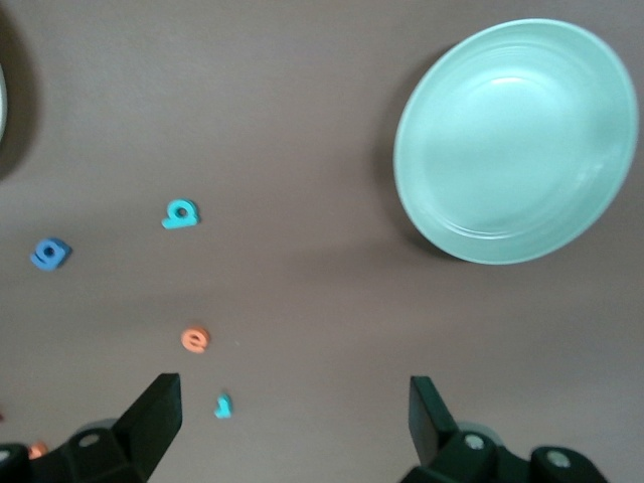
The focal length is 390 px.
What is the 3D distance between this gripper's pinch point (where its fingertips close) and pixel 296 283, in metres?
0.225

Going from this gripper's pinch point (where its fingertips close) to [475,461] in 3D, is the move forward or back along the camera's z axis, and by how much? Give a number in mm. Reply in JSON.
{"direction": "back", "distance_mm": 67}

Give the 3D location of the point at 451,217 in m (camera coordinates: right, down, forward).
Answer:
(0.117, -0.023, 0.358)

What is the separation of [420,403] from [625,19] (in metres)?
0.363

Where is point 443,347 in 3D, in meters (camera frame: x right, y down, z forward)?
(0.126, 0.111, 0.411)

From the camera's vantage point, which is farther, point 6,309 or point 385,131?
point 6,309

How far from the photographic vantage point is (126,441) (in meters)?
0.112

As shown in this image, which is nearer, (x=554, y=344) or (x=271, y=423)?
(x=554, y=344)

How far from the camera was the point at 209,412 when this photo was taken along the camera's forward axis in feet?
1.448

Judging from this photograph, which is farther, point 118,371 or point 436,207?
point 118,371

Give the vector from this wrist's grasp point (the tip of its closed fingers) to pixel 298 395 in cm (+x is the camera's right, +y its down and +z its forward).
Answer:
(-1.8, 11.1, 27.0)

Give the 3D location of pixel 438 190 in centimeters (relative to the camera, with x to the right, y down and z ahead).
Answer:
(10.2, -4.7, 35.0)

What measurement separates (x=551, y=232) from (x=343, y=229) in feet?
0.625

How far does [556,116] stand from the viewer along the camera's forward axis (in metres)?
0.330

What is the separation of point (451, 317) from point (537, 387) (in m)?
0.139

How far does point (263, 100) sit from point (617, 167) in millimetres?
307

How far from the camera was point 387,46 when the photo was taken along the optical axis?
31.7cm

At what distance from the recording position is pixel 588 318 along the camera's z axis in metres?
0.399

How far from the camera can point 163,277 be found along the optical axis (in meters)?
0.385

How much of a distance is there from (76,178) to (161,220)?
3.27 inches

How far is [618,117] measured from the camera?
12.50 inches

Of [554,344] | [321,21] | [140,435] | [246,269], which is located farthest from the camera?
[554,344]

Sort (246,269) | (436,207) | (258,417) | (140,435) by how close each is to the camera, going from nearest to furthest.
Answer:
(140,435), (436,207), (246,269), (258,417)

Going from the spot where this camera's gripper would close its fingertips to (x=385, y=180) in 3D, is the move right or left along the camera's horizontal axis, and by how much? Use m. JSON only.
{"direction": "right", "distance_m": 0.066}

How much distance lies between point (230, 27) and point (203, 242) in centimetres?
18.8

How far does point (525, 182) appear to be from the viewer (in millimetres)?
350

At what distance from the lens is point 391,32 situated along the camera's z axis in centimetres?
31.3
